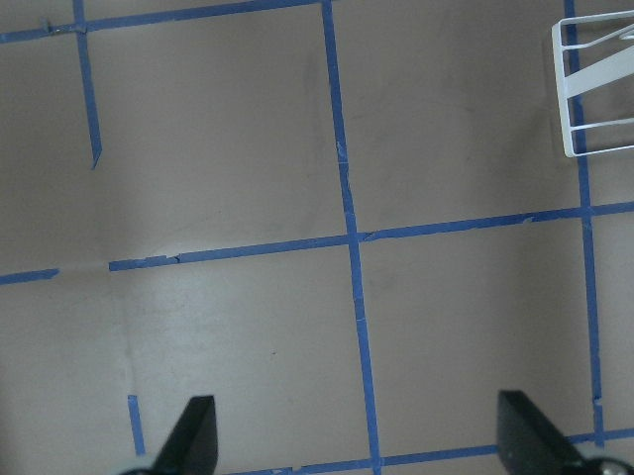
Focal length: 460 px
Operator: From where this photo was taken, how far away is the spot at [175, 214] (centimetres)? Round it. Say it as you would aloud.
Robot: Forty-seven centimetres
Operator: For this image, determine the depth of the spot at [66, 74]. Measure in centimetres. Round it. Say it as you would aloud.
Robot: Forty-five centimetres
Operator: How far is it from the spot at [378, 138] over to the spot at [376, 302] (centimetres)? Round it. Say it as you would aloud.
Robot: Seventeen centimetres
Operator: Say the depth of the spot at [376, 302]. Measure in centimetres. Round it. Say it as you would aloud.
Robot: Forty-seven centimetres
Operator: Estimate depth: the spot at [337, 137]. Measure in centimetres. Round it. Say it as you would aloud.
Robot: Forty-six centimetres
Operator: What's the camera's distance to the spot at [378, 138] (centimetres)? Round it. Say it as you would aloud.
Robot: Forty-six centimetres
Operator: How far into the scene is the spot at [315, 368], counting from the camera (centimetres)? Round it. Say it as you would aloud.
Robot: Forty-eight centimetres
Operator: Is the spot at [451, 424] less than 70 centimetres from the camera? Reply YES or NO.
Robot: YES
